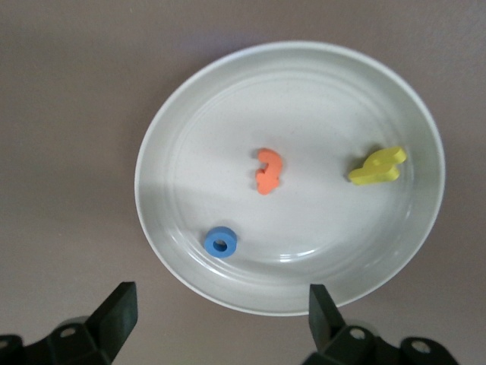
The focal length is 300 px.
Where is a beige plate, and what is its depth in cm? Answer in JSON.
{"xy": [327, 114], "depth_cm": 18.5}
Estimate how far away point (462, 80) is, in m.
0.179
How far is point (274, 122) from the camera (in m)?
0.188
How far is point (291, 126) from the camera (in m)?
0.190
